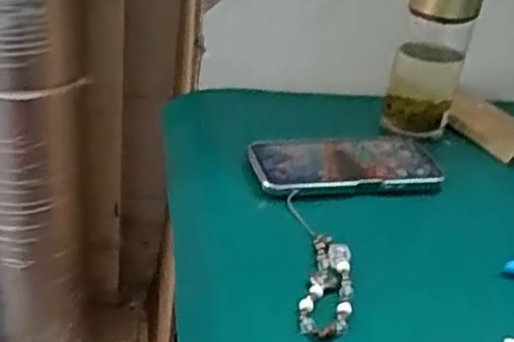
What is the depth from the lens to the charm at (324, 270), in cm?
55.3
